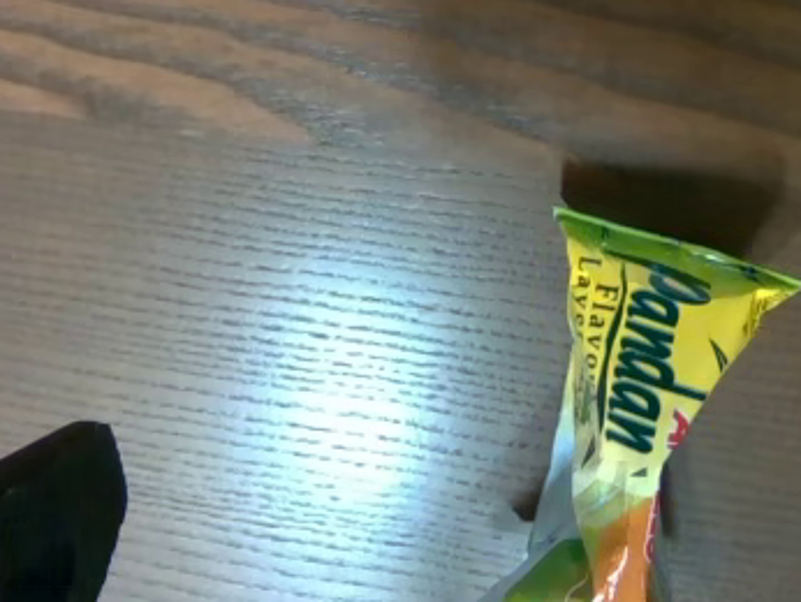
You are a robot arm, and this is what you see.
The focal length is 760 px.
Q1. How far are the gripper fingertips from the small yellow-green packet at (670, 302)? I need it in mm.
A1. 84

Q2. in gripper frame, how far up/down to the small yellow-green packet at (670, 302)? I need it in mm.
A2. down 20

